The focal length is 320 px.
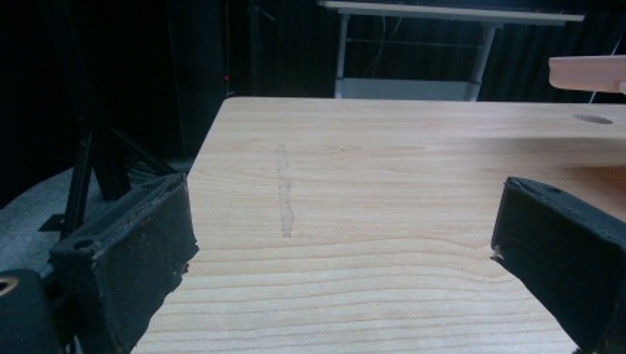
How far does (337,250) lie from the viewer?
0.198m

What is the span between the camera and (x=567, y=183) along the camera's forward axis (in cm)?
28.7

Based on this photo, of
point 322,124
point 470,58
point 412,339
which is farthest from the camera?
point 470,58

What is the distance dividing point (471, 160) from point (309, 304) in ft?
0.796

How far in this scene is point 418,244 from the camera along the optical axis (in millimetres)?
205

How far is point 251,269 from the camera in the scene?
0.181 m

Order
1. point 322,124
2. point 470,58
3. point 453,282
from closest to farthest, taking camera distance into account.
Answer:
point 453,282, point 322,124, point 470,58

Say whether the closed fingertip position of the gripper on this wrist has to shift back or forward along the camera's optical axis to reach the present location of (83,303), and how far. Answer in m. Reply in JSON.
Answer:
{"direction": "back", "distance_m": 0.057}

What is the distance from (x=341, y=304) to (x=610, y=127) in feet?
1.634

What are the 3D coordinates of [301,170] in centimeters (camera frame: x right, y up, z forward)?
(-1.0, 0.6, 28.7)

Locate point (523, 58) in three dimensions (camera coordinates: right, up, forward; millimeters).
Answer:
(969, 550, 1466)

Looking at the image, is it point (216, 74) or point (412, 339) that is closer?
point (412, 339)

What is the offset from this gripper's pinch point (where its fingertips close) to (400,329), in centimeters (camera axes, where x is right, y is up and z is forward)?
(3.2, -6.4, 3.7)

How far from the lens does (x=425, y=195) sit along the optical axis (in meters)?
0.258

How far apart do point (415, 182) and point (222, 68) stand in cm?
114.2

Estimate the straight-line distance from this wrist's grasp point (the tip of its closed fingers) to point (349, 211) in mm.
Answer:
123

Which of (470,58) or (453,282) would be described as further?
(470,58)

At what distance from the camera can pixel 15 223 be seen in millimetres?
1030

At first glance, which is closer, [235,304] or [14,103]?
[235,304]

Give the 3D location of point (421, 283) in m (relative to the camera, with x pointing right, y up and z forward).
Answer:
(0.060, -0.059, 0.176)

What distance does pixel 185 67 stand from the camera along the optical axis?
4.047ft

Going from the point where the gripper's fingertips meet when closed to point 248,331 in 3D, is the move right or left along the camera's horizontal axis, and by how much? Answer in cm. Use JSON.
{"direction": "left", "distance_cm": 3.9}

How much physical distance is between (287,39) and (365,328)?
1.353 metres

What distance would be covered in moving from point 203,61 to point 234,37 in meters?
0.150

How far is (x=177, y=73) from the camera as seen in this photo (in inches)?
48.90

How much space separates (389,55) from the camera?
1.389 meters

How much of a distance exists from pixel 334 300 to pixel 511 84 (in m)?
1.731
